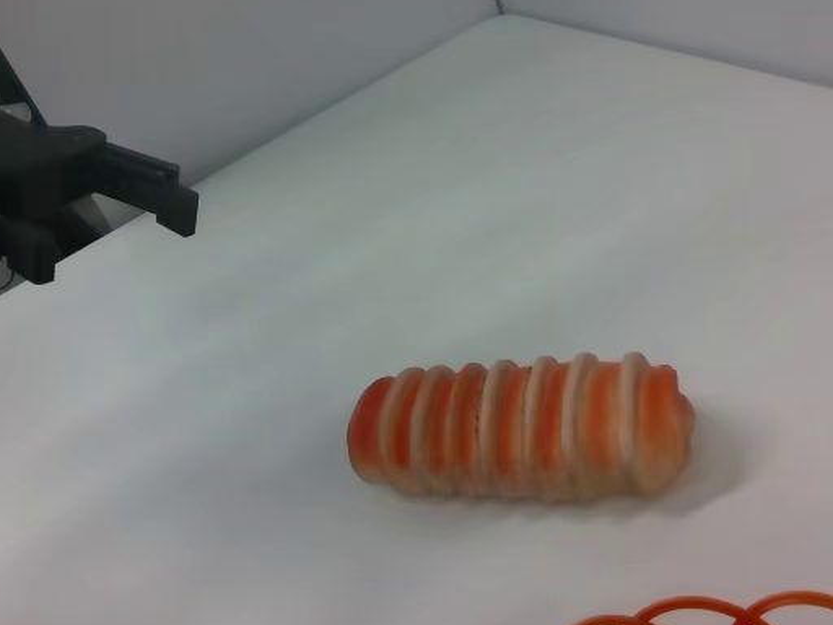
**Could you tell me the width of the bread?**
56 millimeters.

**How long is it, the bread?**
145 millimeters.

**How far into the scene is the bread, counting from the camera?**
394 millimeters.

